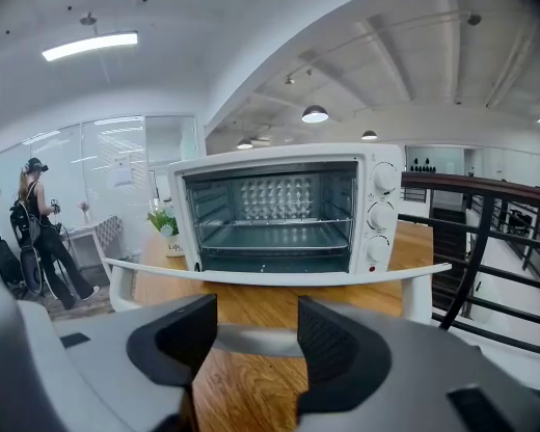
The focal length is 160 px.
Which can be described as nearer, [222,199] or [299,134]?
[222,199]

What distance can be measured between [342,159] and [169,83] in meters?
3.572

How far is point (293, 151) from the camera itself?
23.3 cm

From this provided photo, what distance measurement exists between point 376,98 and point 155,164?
6.104m

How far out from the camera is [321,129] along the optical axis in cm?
536.8

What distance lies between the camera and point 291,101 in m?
4.019

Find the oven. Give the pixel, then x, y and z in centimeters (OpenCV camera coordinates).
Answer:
[282,209], at (4.2, -2.2, 50.8)

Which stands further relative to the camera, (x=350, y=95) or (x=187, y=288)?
(x=350, y=95)

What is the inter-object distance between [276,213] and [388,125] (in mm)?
5791

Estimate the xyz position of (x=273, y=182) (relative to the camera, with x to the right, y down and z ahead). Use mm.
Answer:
(12, -104, 476)

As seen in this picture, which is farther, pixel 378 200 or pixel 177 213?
pixel 177 213

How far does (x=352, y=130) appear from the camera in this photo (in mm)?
4702

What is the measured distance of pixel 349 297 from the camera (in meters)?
0.272

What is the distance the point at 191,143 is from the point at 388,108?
565.2 cm

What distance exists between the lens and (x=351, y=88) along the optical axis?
329.0 centimetres

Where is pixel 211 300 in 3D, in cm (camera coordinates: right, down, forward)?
(-4.1, 6.0, 9.7)

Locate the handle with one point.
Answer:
(275,278)

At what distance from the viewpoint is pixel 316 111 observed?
8.342 ft

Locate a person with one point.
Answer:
[36,231]

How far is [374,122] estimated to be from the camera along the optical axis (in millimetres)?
4145
